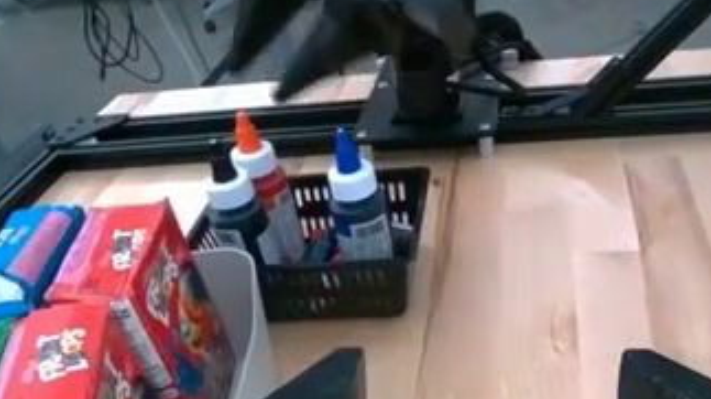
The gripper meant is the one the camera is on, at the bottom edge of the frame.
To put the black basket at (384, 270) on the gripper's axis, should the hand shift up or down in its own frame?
down
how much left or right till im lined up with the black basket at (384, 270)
left: 4.0cm
